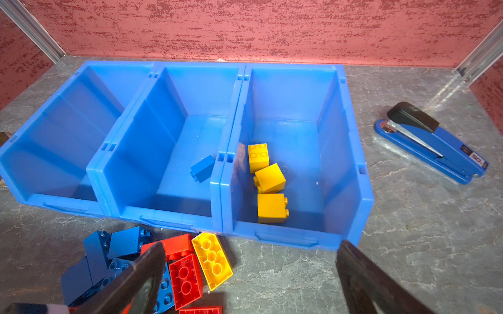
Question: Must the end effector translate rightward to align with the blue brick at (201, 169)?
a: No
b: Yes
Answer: a

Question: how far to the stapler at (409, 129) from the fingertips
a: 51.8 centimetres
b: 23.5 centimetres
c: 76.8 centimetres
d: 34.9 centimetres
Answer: d

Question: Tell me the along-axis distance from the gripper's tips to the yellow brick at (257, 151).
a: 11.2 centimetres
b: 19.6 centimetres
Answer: b

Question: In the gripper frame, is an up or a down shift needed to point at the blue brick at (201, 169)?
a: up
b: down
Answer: b

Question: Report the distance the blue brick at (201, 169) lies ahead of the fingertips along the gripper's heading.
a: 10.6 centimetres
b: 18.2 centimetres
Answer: b

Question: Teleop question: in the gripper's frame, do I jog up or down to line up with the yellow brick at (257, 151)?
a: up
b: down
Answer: b

